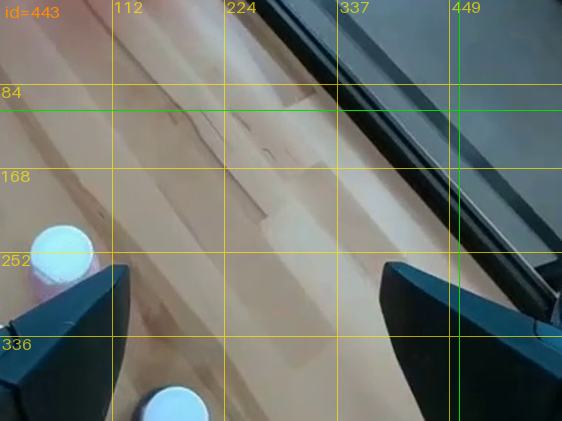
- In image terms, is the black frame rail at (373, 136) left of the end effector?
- no
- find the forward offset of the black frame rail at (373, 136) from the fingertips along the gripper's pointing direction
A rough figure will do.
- 309 millimeters
